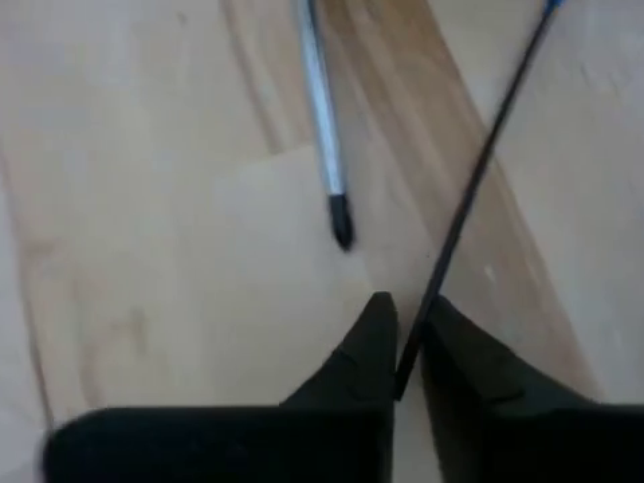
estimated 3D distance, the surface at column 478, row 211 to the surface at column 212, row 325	7.3 cm
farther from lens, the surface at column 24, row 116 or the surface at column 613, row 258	the surface at column 24, row 116
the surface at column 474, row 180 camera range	11.0 cm
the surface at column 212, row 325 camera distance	11.0 cm
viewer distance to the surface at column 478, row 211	10.8 cm
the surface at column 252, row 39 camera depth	12.7 cm
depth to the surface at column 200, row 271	11.3 cm
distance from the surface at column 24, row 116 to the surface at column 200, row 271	6.9 cm
